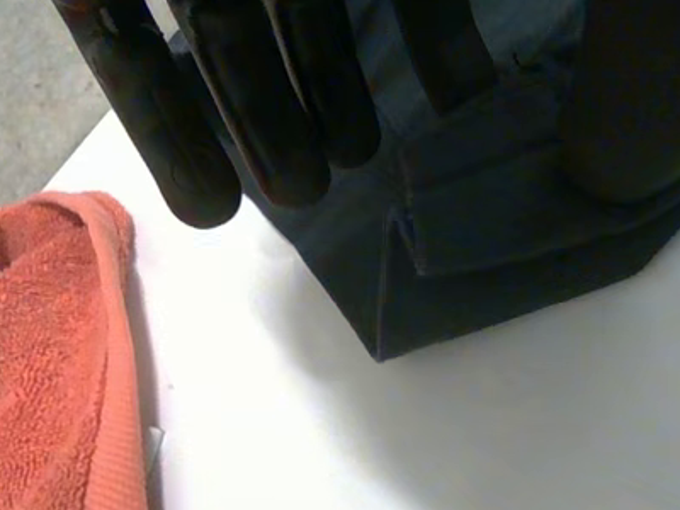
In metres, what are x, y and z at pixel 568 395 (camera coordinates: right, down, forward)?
(0.038, 0.023, 0.109)

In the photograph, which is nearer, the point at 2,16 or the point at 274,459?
the point at 274,459

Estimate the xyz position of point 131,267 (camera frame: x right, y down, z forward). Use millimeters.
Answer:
(-82, 5, 270)

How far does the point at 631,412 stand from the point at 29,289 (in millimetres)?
223

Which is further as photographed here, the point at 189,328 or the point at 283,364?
the point at 189,328

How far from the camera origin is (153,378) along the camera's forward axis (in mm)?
204

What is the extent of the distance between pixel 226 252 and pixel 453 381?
116mm

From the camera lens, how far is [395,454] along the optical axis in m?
0.127

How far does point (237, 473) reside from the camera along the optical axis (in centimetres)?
15.4

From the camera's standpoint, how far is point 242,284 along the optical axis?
0.672 ft

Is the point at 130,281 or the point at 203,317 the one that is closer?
the point at 203,317

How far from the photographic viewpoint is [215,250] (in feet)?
0.757

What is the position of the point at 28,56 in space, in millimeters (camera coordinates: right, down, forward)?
(-233, -149, 508)

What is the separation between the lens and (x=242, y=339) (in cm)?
18.7

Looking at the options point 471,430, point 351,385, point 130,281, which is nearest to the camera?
point 471,430

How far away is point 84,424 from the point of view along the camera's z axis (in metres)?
0.195

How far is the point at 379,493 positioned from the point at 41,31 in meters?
0.497

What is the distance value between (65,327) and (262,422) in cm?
11.3

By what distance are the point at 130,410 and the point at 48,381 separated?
5.0 centimetres

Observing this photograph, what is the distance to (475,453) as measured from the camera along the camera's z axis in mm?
115

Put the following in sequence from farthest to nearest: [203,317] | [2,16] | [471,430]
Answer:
[2,16], [203,317], [471,430]

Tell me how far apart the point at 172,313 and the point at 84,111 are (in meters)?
0.370

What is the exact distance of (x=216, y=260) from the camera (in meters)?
0.226
